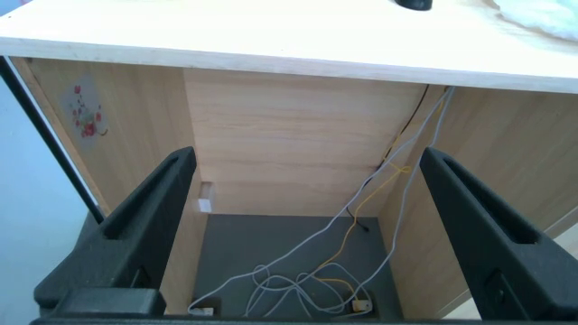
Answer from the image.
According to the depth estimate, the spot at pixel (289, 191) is 119.2 cm from the camera.
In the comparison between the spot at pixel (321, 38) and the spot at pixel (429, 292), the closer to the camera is the spot at pixel (321, 38).
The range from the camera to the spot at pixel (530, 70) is 29.7 cm.
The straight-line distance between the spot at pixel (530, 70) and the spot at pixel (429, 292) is 82.6 cm.
